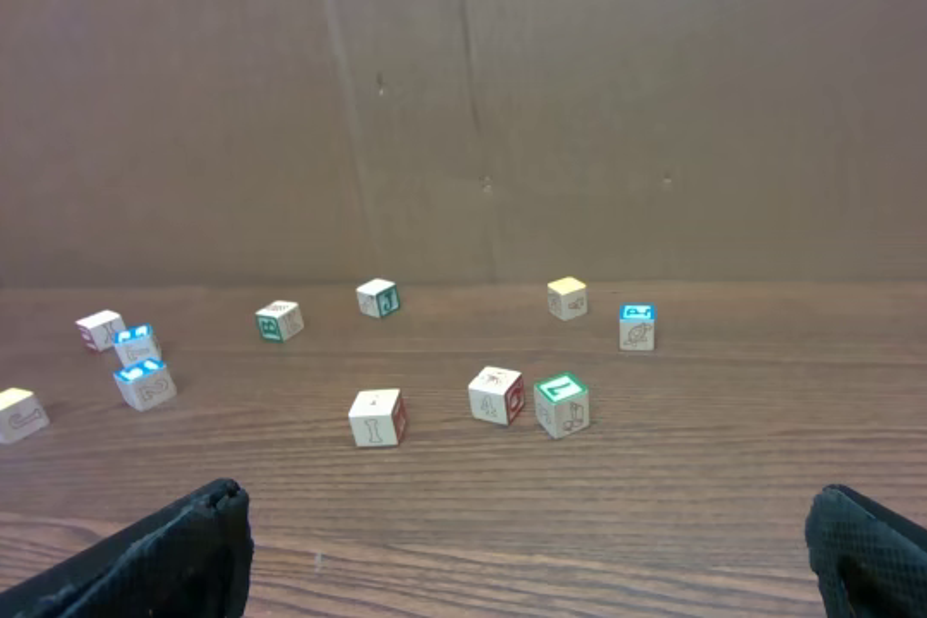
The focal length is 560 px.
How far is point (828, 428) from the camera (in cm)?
38.1
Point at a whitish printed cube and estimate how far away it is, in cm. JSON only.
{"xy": [496, 388], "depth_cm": 40.3}
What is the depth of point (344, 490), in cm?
36.4
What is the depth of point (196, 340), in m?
0.578
